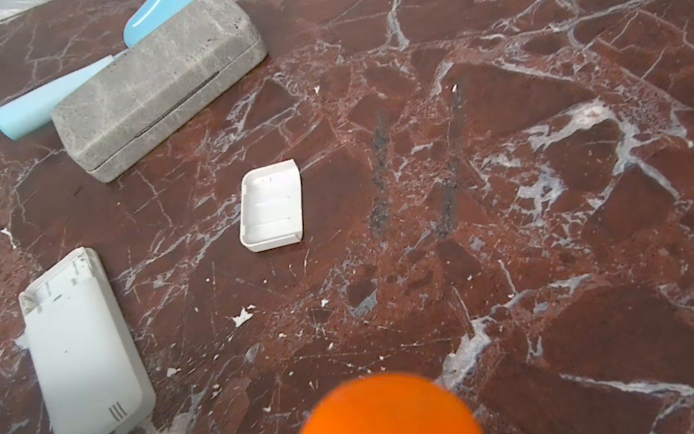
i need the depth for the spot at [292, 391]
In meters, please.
Looks like 0.255 m.
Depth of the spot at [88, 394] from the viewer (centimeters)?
Looks like 27.3 cm.
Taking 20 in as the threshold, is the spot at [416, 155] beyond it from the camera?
no
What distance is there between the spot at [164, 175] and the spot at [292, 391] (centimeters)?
I'd say 19.1 cm.
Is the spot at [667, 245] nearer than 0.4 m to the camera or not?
yes
